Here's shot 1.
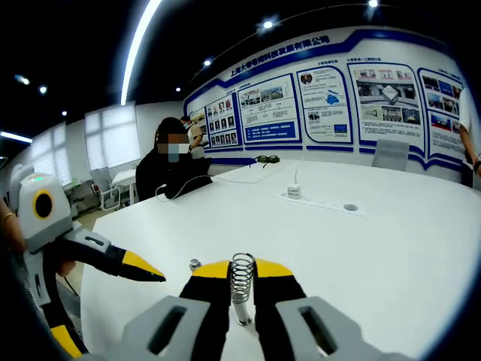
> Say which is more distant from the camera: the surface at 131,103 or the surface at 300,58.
the surface at 131,103
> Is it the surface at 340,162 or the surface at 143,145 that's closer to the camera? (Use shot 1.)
the surface at 340,162
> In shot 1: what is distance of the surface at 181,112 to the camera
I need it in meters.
4.49 m
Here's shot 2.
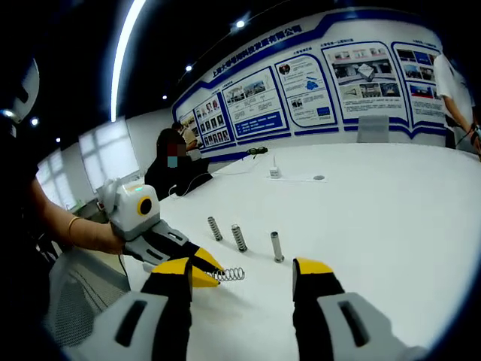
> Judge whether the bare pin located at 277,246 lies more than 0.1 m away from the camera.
yes
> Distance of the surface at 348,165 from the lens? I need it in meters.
0.51 m
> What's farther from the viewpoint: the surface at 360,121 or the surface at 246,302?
the surface at 360,121
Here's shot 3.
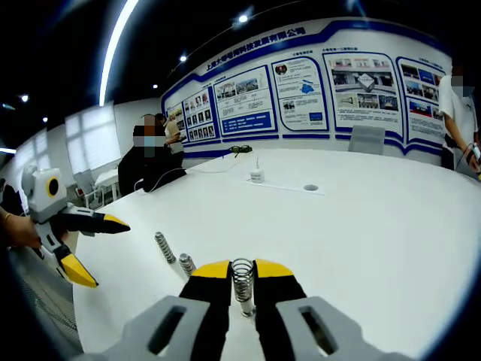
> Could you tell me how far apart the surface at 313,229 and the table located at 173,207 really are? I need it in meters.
0.37 m
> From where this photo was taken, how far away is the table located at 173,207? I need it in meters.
0.42 m
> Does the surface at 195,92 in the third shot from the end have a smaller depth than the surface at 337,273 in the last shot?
no
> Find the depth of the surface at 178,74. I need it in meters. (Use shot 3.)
3.03 m
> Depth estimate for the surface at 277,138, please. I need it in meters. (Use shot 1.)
2.44 m
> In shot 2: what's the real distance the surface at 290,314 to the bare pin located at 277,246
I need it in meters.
0.11 m
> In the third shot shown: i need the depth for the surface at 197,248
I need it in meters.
0.25 m
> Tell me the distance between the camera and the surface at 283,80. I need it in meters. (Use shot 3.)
1.81 m
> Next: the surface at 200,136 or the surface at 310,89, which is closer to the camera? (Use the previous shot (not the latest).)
the surface at 310,89
